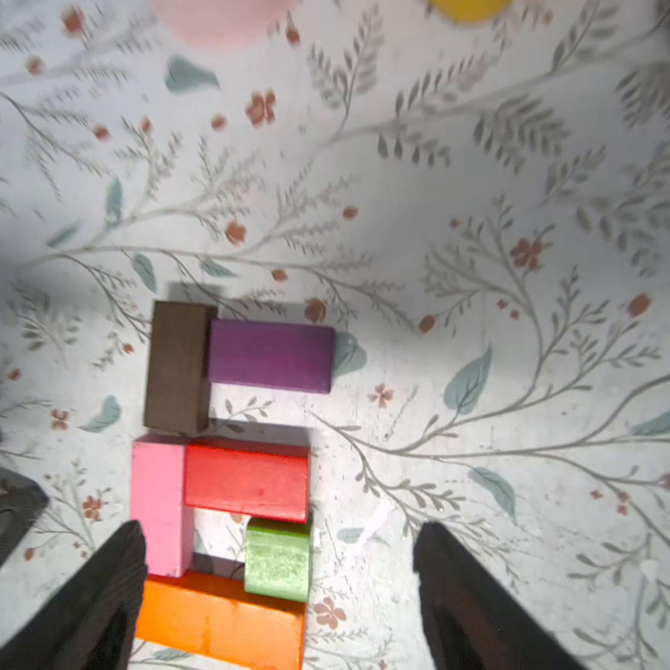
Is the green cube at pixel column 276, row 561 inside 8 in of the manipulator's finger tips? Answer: yes
